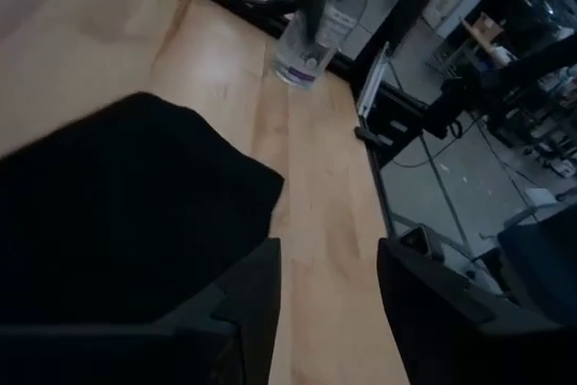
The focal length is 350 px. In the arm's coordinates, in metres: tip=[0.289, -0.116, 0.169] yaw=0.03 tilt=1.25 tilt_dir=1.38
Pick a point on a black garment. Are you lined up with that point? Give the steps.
Black garment: at (96, 215)
Going straight down, the gripper lands: below the image
Error right in the image ≈ -0.085 m
Error up in the image ≈ 0.113 m
Image right, in the arm's axes = (cos(yaw), sin(yaw)) = (cos(0.03), sin(0.03)) = (1.000, 0.030)
Image up, in the arm's axes = (-sin(yaw), cos(yaw)) = (-0.030, 1.000)
Move = error right * image right + error up * image up = -0.085 * (1.000, 0.030) + 0.113 * (-0.030, 1.000) = (-0.088, 0.110) m
New position = tip + move = (0.289, -0.116) + (-0.088, 0.110) = (0.201, -0.006) m
Length of the move = sqrt((-0.088)^2 + 0.110^2) = 0.141 m
Lined up (within 0.02 m)? 0.141 >= 0.02, so no
